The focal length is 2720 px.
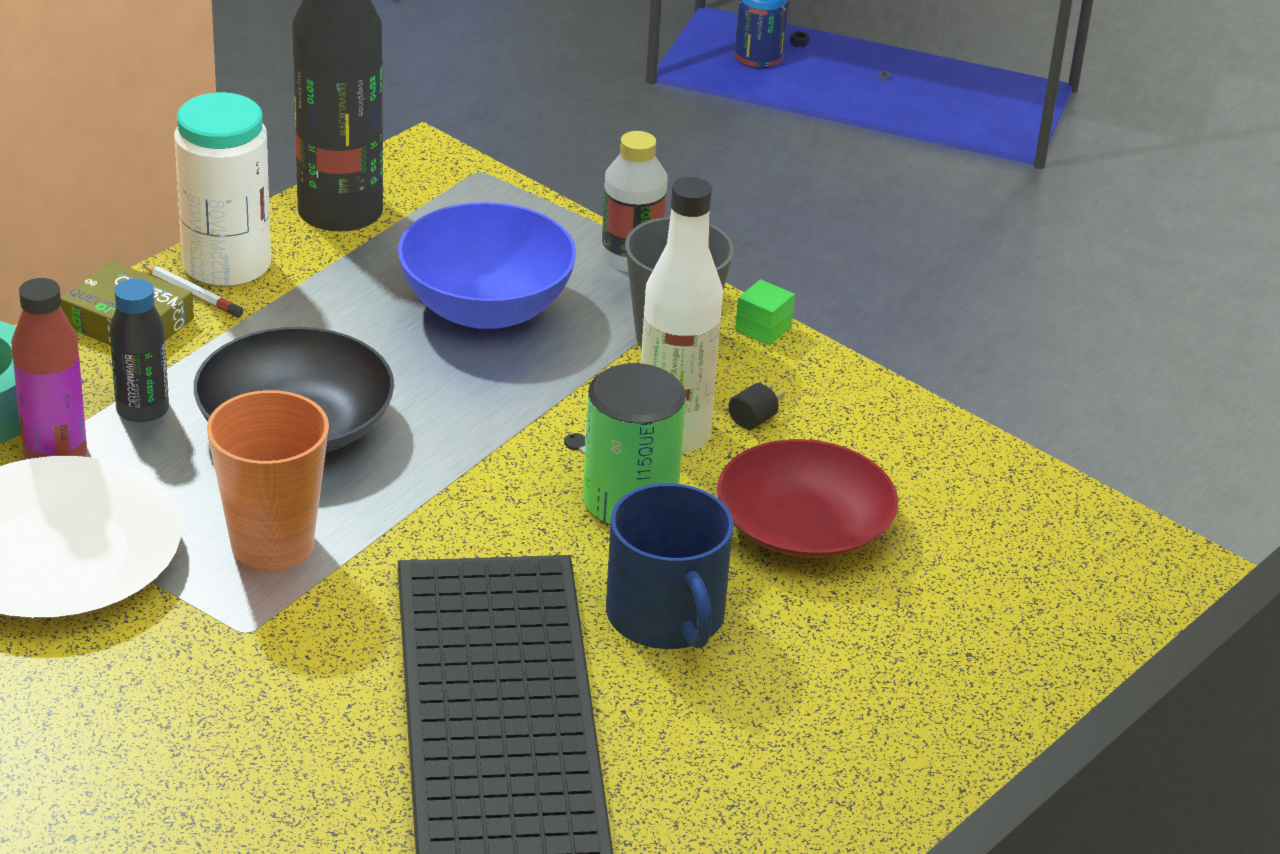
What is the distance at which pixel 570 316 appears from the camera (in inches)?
91.02

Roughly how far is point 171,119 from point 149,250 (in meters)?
0.15

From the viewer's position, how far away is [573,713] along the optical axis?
6.228 ft

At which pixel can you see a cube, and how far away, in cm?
(764, 312), 227.9 cm

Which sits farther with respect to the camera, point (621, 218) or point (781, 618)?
point (621, 218)

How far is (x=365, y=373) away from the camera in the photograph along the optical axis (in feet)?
7.20

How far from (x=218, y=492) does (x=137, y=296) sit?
6.48 inches

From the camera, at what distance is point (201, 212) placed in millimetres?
2272

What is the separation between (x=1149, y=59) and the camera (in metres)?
4.22

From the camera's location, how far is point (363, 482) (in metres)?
2.12

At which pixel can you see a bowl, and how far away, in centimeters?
(304,371), 221.1 centimeters

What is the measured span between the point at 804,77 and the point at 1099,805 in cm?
286.0

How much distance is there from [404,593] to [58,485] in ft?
0.96

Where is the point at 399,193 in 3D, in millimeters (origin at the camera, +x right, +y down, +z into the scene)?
(-217, -211, 2454)

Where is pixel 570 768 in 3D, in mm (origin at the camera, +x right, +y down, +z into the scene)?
(-47, 233, 1855)

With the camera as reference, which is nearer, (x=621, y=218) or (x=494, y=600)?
(x=494, y=600)

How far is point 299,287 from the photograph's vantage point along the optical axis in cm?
232.5

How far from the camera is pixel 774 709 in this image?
1937mm

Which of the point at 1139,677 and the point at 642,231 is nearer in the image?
the point at 1139,677
